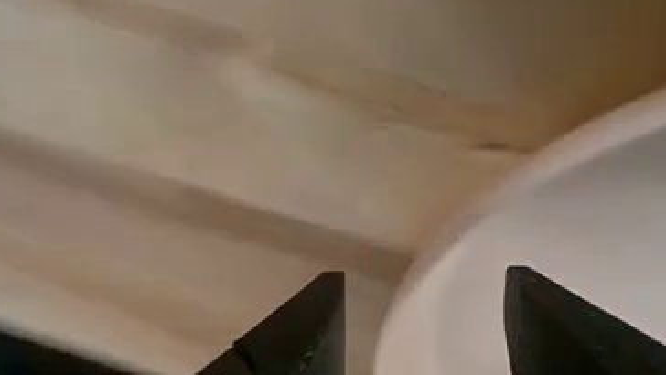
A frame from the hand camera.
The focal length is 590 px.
depth diff the point at x=75, y=229 - the point at x=632, y=196 (m): 0.058
measured depth of the point at x=88, y=154 (m): 0.152
estimated depth of the point at x=635, y=165 (m): 0.110
camera range to the point at x=41, y=32 (m): 0.132
the point at x=92, y=284 distance from lens (m): 0.188
the point at x=659, y=11 camera distance (m): 0.093
